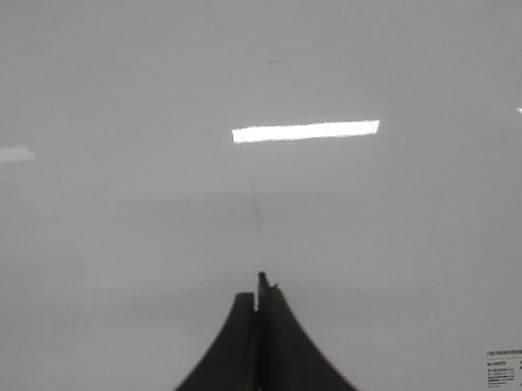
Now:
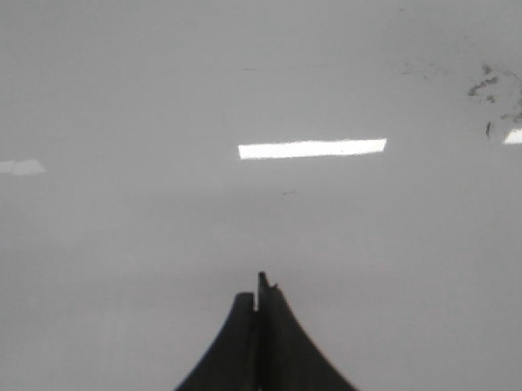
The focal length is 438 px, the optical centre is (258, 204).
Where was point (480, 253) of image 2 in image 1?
[495, 124]
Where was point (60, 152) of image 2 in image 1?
[7, 18]
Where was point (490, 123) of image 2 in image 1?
out of view
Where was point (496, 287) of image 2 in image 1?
[513, 164]
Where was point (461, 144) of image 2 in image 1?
out of view
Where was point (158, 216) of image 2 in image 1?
[122, 91]
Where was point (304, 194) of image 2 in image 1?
[292, 60]
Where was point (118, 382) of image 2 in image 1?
[80, 286]
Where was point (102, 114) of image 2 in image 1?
out of view
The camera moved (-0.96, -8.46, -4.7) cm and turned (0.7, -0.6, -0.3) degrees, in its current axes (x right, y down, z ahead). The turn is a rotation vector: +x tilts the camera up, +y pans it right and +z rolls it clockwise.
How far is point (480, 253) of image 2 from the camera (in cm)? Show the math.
In image 1: (495, 124)
Lens distortion: small
With the camera's turn undone = (495, 124) rotated by (-0.7, 0.6, 0.3) degrees = (501, 130)
Disparity in y = 130 − 253 = -123 px
Pixels from centre = 130 − 204 = -74 px
Depth = (focal length × move down − pixels from centre × move ahead) ÷ disparity = (438 × (-8.46) − (-74) × (-4.7)) ÷ (-123) = (-3705.48 − 347.8) ÷ (-123) = -4053.28 ÷ (-123) = 33.0 cm
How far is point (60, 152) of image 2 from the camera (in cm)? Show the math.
In image 1: (7, 18)
Lens distortion: small
With the camera's turn undone = (7, 18) rotated by (-0.7, 0.6, 0.3) degrees = (15, 24)
Disparity in y = 24 − 152 = -128 px
Pixels from centre = 24 − 204 = -180 px
Depth = (focal length × move down − pixels from centre × move ahead) ÷ disparity = (438 × (-8.46) − (-180) × (-4.7)) ÷ (-128) = (-3705.48 − 846) ÷ (-128) = -4551.48 ÷ (-128) = 35.6 cm
